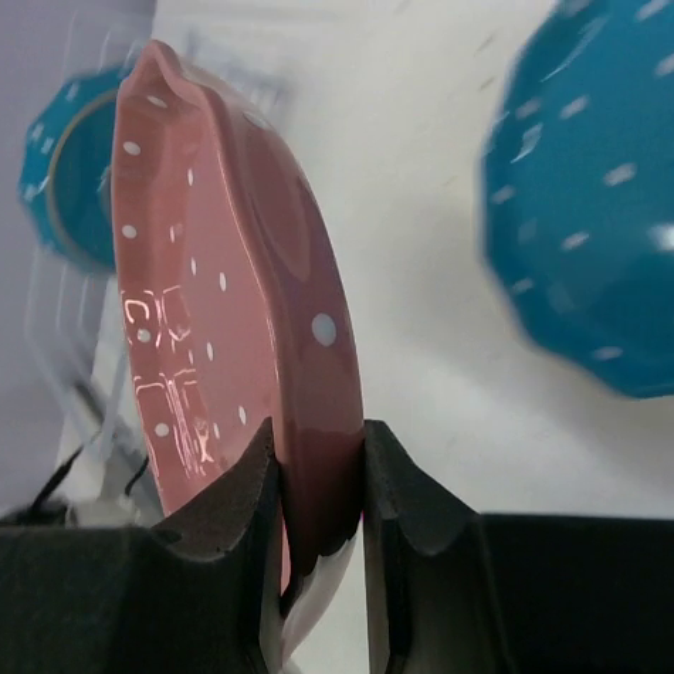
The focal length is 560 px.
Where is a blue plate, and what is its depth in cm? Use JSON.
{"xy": [64, 180], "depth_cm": 44.8}
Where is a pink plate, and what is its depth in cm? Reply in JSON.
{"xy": [239, 319], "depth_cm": 18.5}
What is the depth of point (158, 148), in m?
0.214
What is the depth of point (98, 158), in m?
0.459
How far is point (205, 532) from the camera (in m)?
0.075
